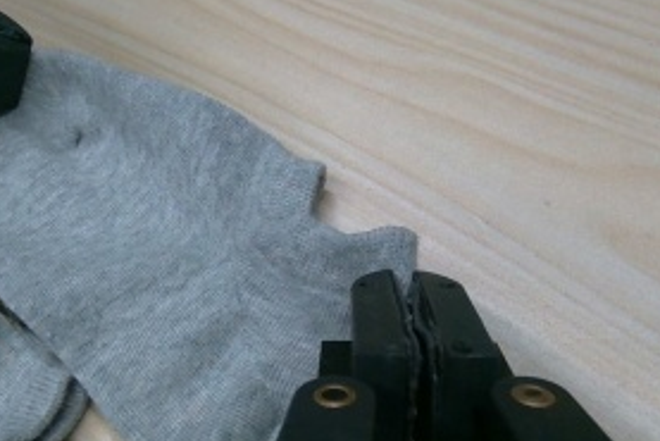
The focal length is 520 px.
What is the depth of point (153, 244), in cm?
13.4
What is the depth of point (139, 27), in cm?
18.5
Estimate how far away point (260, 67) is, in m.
0.168
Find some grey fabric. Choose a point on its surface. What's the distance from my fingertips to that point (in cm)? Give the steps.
Where the fingertips would meet: at (397, 320), depth: about 11.2 cm
Grey fabric: at (113, 199), depth: about 14.7 cm
Ahead = object depth - fingertip depth = 14.7 - 11.2 = 3.5 cm
Right of the fingertips: about -7.8 cm
Down from the fingertips: about -3.2 cm
Distance = sqrt(ahead^2 + right^2 + down^2) = sqrt(3.5^2 + (-7.8)^2 + (-3.2)^2) = 9.1 cm
